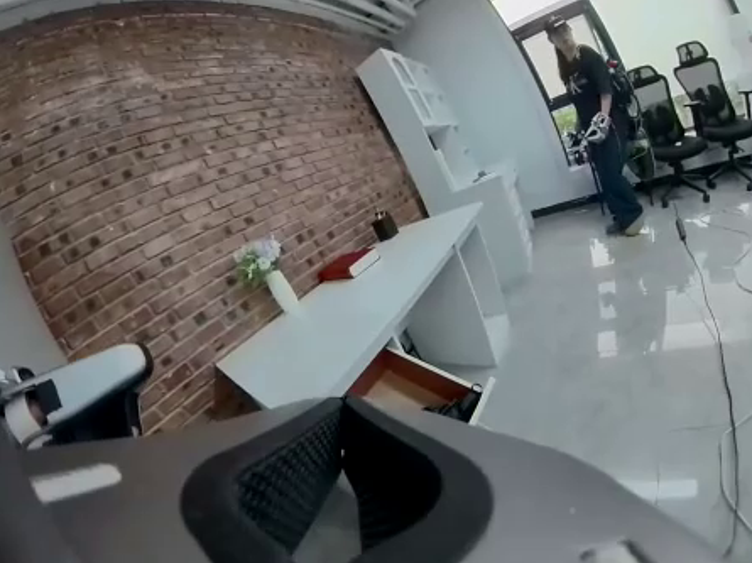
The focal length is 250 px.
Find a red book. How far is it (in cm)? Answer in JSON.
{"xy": [352, 264], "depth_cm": 100.8}
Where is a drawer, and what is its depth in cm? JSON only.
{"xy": [397, 379], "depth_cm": 70.0}
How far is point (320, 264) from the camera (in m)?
1.235
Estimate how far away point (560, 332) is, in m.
1.060
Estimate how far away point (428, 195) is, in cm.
182.5
